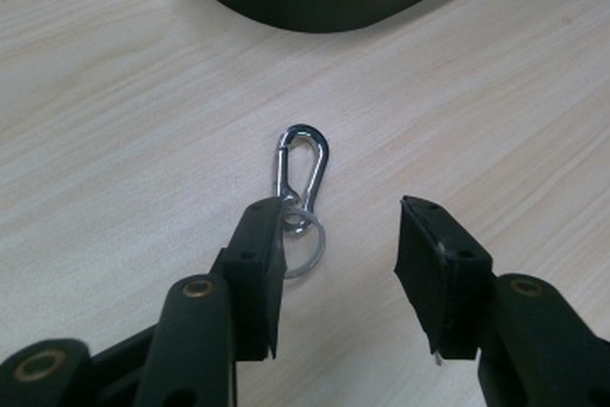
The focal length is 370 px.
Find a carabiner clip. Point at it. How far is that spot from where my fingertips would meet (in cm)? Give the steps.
Where the fingertips would meet: at (338, 228), depth ≈ 11.4 cm
Carabiner clip: at (300, 133), depth ≈ 16.5 cm
Ahead = object depth - fingertip depth = 16.5 - 11.4 = 5.1 cm
Right of the fingertips ≈ -1.2 cm
Down from the fingertips ≈ -3.9 cm
Straight-line distance = √(ahead² + right² + down²) = √(5.1² + (-1.2)² + (-3.9)²) = 6.5 cm
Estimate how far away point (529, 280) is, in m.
0.07
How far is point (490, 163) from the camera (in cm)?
18.4
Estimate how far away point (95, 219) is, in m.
0.14
